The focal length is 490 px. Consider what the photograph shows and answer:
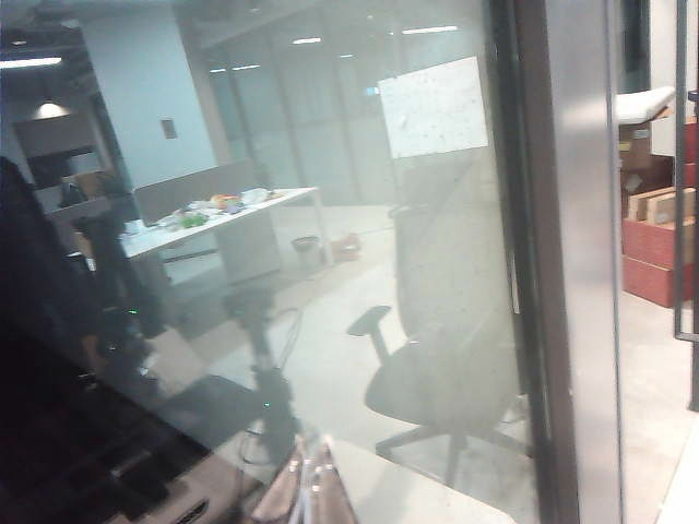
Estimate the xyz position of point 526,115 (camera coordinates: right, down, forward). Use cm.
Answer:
(23.4, -20.6, 69.3)

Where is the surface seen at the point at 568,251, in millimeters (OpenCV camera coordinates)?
(316, -18, 750)

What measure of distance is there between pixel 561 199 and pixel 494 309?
21.1 centimetres

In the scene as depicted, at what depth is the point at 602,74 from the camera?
2.542ft

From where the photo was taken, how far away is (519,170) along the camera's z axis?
2.392 feet

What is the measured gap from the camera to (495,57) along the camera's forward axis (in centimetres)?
68.8

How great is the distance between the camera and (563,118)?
27.32 inches

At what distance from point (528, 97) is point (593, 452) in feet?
2.153

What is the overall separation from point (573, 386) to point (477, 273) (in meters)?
0.247

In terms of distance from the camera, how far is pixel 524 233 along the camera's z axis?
761 mm

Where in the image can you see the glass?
(329, 274)

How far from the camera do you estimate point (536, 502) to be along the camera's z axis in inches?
37.30

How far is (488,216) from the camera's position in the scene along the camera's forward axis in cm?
76.4

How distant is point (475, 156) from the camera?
0.731 meters

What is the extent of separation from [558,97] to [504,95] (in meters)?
0.072
